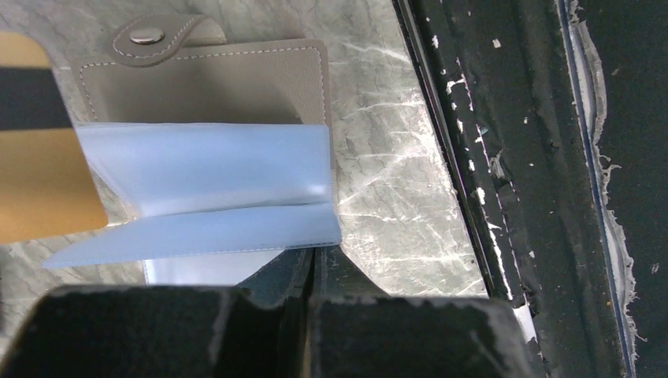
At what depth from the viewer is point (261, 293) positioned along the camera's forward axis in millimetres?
74

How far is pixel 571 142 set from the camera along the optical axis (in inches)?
6.99

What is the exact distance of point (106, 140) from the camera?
13.1 centimetres

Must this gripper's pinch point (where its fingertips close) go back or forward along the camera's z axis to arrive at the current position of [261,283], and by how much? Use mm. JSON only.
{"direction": "back", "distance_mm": 68}

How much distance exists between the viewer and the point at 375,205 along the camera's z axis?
181 millimetres

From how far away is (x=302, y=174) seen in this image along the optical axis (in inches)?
5.76

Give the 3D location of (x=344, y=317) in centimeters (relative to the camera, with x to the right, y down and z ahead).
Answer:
(0.1, 1.2, 3.2)

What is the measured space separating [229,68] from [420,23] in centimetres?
8.9

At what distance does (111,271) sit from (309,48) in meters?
0.154

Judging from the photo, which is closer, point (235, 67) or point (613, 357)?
point (235, 67)

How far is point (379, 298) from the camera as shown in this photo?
34mm

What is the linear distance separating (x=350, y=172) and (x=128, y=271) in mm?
130

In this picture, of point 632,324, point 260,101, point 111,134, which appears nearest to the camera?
point 111,134

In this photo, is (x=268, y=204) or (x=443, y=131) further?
(x=443, y=131)

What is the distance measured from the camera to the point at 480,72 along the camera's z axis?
0.538 feet

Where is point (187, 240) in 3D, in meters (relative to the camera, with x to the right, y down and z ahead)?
(-0.059, 0.020, 0.138)

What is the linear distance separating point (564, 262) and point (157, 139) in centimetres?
22.4

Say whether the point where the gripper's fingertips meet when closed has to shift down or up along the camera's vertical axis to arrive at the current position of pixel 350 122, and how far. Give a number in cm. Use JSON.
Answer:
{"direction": "up", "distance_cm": 5.1}

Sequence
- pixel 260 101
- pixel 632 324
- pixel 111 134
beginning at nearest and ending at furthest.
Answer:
1. pixel 111 134
2. pixel 260 101
3. pixel 632 324

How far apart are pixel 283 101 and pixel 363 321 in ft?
0.453

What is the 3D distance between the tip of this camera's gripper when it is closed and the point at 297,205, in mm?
15

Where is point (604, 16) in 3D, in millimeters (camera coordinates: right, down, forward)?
(126, -82, 157)

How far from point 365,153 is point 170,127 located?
0.089 metres

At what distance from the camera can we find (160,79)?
14.6cm

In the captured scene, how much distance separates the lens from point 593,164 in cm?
17.9

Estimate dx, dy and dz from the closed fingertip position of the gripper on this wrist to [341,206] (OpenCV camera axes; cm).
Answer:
(1.0, -0.9, 3.0)
